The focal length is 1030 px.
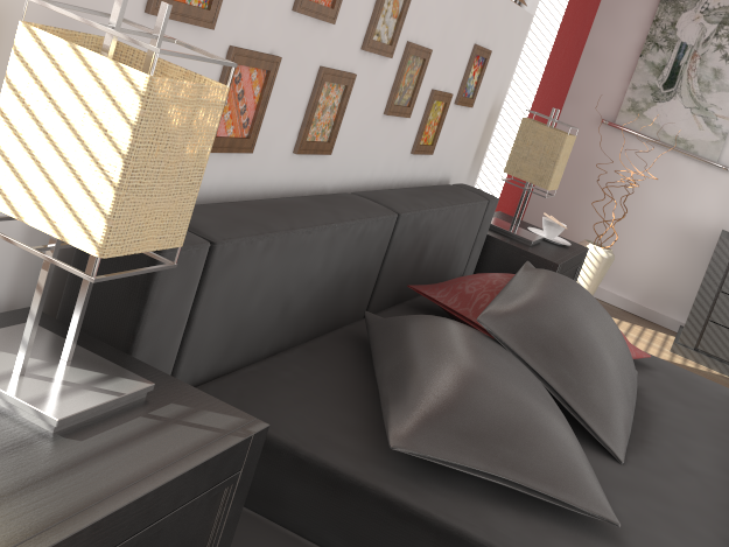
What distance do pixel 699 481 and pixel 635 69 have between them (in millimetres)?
3621

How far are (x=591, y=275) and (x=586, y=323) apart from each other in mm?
2866

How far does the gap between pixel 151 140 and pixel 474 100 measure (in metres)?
2.40

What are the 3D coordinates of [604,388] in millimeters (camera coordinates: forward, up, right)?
(2216, -251, 523)

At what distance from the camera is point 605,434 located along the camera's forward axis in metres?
2.16

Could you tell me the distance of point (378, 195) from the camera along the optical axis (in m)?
2.64

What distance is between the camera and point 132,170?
1156 mm

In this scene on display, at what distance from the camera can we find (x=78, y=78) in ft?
3.78

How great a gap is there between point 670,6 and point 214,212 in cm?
412

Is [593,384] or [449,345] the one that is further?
[593,384]

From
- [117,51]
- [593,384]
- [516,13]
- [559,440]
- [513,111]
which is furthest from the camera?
[513,111]

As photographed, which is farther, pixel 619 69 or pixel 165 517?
pixel 619 69

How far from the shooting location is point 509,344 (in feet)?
7.09

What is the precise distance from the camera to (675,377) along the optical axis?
305 centimetres

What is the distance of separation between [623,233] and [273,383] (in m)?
3.95

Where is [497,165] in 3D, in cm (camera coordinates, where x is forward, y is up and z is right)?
(491, 52, 63)

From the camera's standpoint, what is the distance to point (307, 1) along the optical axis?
205 cm

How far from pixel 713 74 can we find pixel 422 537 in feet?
14.0

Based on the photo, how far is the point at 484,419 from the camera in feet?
5.75

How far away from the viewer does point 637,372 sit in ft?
9.14

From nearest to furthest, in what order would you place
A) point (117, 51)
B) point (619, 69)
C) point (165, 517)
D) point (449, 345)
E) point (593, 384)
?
point (165, 517) < point (117, 51) < point (449, 345) < point (593, 384) < point (619, 69)

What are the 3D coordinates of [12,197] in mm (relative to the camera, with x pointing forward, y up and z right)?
(1201, 85, -396)

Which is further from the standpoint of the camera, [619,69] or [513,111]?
[619,69]
